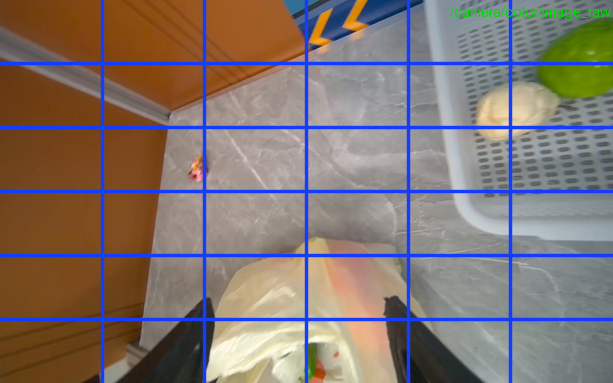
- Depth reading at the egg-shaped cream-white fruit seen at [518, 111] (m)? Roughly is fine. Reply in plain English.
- The camera is 0.25 metres from the egg-shaped cream-white fruit seen at [518, 111].
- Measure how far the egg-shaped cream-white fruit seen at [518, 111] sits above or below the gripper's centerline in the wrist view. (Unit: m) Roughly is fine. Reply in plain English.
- Approximately 0.05 metres up.
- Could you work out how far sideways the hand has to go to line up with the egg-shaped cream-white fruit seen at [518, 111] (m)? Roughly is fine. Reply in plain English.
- Maybe 0.26 metres to the right.
